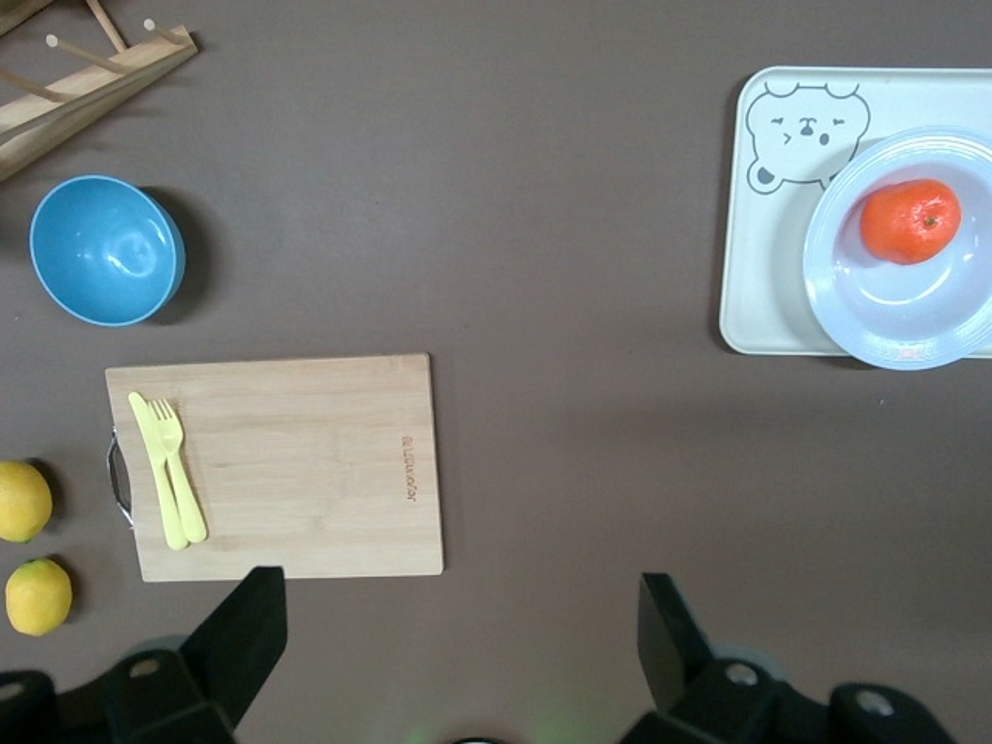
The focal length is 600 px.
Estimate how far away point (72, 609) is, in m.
0.675
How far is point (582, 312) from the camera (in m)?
0.600
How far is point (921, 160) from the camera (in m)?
0.562
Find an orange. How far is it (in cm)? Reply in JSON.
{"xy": [910, 217], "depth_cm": 52.2}
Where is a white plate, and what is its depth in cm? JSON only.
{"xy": [859, 107], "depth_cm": 55.6}
